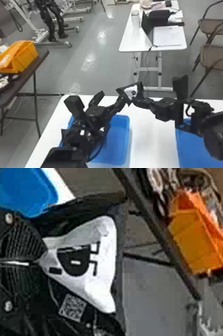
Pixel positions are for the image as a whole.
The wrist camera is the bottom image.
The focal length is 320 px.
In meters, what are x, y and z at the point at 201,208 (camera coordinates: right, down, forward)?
(0.393, -0.189, 1.341)

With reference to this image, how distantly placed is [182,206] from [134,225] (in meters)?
1.548

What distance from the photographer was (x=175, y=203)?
4.461 ft

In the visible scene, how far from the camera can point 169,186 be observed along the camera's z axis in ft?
5.014

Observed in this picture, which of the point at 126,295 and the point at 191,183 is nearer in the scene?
the point at 126,295

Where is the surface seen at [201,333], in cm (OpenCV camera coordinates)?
(95.6, 86.2, 323.3)

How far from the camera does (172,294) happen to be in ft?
10.499

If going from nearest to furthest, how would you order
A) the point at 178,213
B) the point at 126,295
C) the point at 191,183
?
the point at 178,213 < the point at 126,295 < the point at 191,183

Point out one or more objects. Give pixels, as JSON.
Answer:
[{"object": "packet", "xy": [83, 259]}]

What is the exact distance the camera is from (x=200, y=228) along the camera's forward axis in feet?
4.261

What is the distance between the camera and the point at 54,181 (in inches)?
28.85

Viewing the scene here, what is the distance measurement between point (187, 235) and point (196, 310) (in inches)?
86.78

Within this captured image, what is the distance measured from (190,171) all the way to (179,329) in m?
1.552

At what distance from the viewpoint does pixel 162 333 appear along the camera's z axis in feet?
8.715

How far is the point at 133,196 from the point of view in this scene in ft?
3.986

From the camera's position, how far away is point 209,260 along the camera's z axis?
1366 millimetres

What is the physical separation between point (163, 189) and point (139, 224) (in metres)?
1.432
